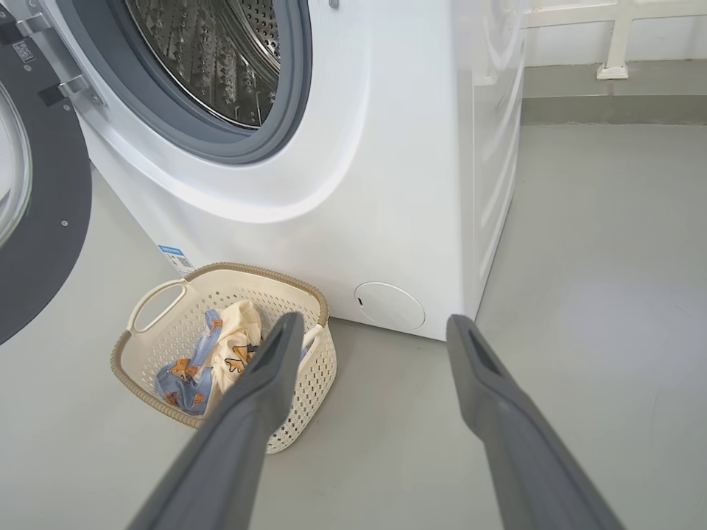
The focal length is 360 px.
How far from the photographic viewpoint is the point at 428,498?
0.381m

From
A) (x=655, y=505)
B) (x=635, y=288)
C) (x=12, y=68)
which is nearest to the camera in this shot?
(x=655, y=505)

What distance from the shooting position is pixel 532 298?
0.539m

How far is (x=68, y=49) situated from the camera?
1.394 feet

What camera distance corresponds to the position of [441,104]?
0.274m

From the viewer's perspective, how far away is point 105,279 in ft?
2.942

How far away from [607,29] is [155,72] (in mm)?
1036

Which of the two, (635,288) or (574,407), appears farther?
(635,288)

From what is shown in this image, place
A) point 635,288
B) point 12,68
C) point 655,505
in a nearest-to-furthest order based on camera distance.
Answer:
point 655,505
point 12,68
point 635,288

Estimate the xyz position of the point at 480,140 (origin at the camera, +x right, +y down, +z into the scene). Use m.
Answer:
(0.126, -0.123, 0.352)

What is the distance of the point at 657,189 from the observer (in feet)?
2.122

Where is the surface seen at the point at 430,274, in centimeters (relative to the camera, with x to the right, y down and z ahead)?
(8.7, 1.1, 40.7)

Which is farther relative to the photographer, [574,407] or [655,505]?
[574,407]

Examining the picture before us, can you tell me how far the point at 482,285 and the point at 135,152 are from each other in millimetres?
531

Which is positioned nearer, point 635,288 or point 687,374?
point 687,374

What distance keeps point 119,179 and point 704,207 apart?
0.971 metres

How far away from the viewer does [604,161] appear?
0.750 meters

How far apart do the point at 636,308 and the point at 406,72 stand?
459 millimetres

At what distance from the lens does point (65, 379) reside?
0.666m

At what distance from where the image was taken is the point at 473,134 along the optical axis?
32.5 cm

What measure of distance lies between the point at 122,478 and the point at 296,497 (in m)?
0.261

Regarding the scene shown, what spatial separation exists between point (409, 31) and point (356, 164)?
12.5 cm

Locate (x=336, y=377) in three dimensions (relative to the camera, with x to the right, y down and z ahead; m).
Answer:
(-0.025, 0.163, 0.525)
